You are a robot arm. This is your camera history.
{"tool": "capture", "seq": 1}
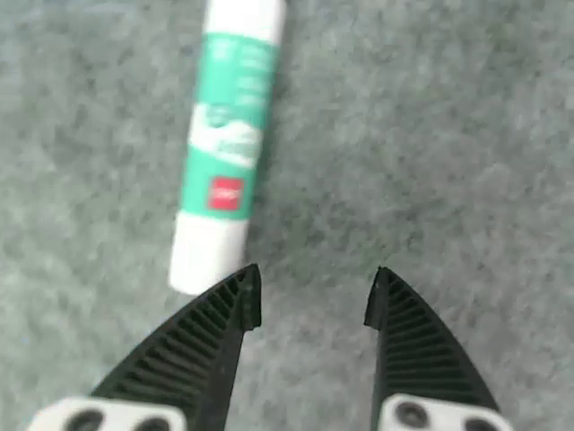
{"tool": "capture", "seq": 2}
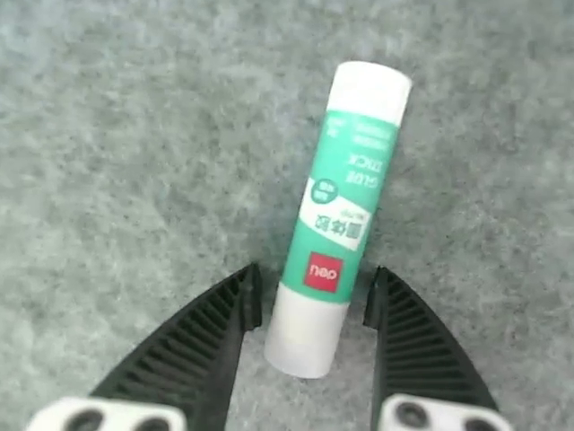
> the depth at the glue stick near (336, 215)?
About 10.6 centimetres
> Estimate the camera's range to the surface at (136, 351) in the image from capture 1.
About 9.0 centimetres
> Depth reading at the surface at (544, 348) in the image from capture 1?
About 14.6 centimetres
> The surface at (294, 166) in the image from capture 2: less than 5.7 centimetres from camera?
No
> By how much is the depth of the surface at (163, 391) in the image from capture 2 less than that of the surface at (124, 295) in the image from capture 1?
5.3 centimetres
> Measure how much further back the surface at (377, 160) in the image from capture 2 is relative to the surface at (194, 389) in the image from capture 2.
About 2.5 centimetres
